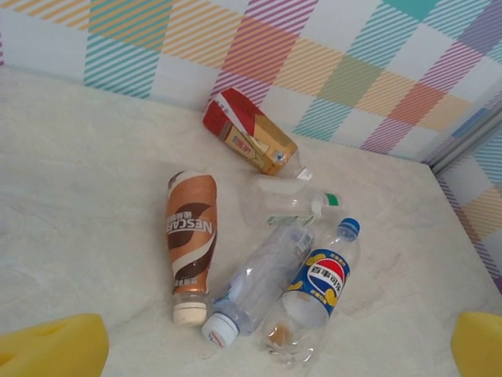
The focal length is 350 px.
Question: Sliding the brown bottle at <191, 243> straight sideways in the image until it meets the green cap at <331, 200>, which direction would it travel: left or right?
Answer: right

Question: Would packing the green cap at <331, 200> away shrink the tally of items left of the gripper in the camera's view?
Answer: no

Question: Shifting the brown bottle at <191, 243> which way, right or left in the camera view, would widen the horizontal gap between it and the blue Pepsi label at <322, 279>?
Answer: left

